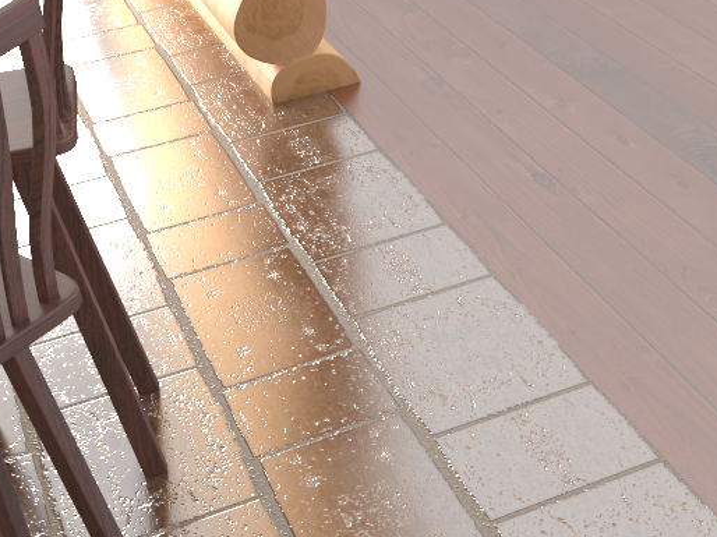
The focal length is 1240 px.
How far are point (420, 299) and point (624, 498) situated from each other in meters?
0.88

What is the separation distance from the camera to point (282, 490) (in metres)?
2.70

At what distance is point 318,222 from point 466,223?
1.43ft

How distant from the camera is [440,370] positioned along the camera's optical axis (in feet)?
9.81

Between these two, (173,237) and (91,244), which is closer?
(91,244)

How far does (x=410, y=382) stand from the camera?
2.96 m

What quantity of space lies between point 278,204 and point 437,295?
0.71 meters

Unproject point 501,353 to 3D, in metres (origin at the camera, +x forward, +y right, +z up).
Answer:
(3.02, 0.35, -0.21)

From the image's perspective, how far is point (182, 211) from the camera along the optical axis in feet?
12.3

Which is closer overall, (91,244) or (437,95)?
(91,244)

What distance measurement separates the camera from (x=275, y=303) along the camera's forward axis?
3.30 m

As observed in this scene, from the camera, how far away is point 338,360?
3065 millimetres

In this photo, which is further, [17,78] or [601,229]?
[601,229]

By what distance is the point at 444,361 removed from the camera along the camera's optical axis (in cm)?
302

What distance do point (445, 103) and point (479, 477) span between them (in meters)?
1.82

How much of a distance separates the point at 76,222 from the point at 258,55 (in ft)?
5.40

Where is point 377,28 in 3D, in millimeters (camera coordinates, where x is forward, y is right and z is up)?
(4785, 74, 928)

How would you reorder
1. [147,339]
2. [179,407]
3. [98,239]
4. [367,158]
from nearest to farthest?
[179,407], [147,339], [98,239], [367,158]

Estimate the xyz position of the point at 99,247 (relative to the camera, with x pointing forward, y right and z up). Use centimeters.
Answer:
(363, -75, 6)

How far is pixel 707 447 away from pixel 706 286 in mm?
613

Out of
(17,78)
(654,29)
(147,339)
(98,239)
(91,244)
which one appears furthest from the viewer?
(654,29)

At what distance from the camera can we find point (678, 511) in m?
2.52

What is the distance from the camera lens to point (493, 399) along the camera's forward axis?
288 cm
